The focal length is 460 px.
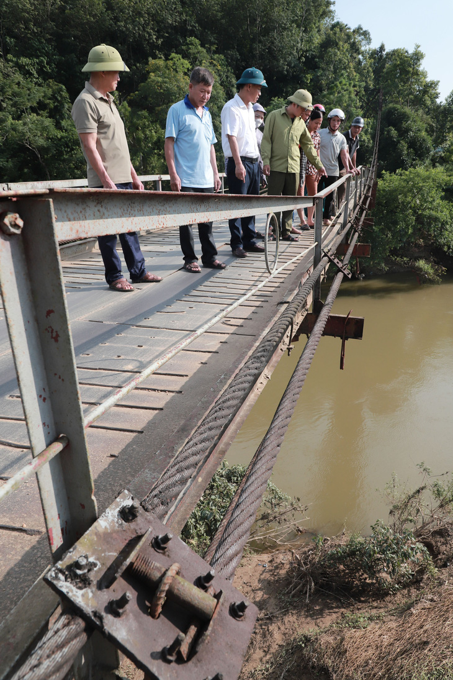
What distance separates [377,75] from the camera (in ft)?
143

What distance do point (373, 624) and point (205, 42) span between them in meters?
34.4

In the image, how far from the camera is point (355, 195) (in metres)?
9.66

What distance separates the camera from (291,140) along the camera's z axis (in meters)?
5.10

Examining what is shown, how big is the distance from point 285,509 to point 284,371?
20.7ft

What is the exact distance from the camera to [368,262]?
758 inches

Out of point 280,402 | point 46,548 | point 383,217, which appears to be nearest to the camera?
point 46,548

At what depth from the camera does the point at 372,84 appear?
40625mm

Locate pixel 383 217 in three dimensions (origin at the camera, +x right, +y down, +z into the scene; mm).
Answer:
(6168, -4837, 18172)

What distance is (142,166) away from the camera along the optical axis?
22500 millimetres

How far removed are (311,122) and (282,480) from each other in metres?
6.55

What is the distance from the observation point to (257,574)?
21.6ft

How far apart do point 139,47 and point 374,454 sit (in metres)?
29.9

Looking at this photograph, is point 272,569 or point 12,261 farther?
point 272,569

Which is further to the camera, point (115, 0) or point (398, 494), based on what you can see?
point (115, 0)

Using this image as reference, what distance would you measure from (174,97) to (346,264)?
21.0 m

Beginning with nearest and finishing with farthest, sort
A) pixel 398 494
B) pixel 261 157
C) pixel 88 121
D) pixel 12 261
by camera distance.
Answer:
1. pixel 12 261
2. pixel 88 121
3. pixel 261 157
4. pixel 398 494

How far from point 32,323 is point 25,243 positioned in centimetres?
14

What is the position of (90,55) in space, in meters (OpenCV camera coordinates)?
(-0.93, -1.93, 3.14)

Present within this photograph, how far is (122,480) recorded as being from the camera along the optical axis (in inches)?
65.9

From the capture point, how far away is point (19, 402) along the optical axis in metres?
2.21

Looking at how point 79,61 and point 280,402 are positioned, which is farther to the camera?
point 79,61

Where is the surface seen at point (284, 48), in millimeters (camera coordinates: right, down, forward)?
(4057, -20396, 32281)
